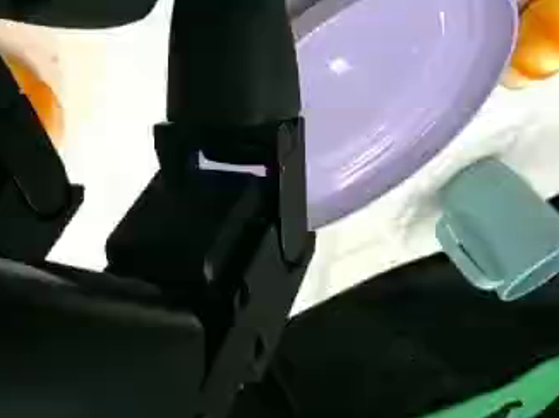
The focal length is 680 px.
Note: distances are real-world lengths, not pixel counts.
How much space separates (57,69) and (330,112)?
169 millimetres

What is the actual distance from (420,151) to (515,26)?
0.102 metres

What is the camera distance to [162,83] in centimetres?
28.8

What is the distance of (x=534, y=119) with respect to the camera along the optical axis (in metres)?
0.546

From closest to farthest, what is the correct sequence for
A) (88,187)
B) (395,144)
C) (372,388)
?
(88,187)
(395,144)
(372,388)

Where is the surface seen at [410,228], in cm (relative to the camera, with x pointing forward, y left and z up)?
(60.2, -11.3, -1.7)

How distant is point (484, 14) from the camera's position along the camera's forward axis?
34.8 cm

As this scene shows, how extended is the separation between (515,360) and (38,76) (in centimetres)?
92.8

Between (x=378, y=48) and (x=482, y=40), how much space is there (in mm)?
62

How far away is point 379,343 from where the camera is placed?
997 mm

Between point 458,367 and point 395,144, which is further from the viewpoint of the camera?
point 458,367

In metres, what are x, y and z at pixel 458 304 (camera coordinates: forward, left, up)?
(1.055, -0.268, -0.143)

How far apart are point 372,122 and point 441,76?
47 mm

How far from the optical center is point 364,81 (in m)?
0.368

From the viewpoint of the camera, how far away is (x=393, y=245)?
0.610 m

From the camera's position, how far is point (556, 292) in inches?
43.36

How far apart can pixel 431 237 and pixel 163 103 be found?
405 mm

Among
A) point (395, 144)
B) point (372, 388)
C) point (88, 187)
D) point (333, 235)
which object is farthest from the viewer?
point (372, 388)

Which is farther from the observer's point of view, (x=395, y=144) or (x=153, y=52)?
(x=395, y=144)

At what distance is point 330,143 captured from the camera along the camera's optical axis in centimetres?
40.1

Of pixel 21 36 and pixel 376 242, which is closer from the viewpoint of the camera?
pixel 21 36

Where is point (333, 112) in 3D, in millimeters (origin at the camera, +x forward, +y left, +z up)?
(377, -29, 54)

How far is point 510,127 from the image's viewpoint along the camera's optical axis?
1.745 ft
